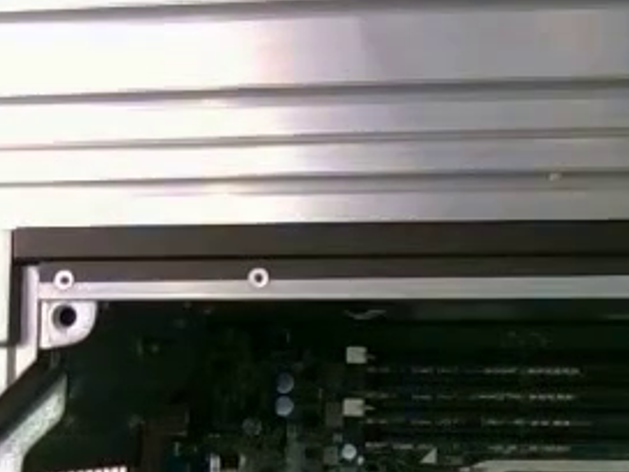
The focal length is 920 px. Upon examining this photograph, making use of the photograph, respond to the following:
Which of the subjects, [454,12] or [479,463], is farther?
[454,12]

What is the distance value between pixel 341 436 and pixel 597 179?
0.151m

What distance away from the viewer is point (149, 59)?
0.436 meters

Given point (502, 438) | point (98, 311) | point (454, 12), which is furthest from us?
point (454, 12)

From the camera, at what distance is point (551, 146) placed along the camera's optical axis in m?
0.384

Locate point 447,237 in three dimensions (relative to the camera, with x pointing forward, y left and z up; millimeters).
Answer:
(215, -31, 0)

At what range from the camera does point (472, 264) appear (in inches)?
8.41

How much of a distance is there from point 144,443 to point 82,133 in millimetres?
155

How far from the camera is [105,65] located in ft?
1.446

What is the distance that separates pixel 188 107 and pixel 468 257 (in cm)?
23.9

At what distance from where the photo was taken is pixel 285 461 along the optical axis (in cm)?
36.4

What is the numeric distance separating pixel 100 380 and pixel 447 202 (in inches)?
6.98

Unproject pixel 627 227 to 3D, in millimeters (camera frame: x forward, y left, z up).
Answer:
(205, -72, 2)

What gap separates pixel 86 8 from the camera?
448mm

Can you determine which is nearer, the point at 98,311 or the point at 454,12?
the point at 98,311

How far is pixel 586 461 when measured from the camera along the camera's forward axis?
0.334 m

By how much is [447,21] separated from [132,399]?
214 mm

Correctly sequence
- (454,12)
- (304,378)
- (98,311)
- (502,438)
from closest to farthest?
(98,311) → (502,438) → (304,378) → (454,12)

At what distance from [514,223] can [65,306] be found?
0.374 feet

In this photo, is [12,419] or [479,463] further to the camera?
[479,463]

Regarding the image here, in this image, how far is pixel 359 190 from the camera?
0.401 meters

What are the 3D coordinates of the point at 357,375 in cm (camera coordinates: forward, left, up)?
(34.9, -1.6, -5.3)

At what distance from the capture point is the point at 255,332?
1.234 feet
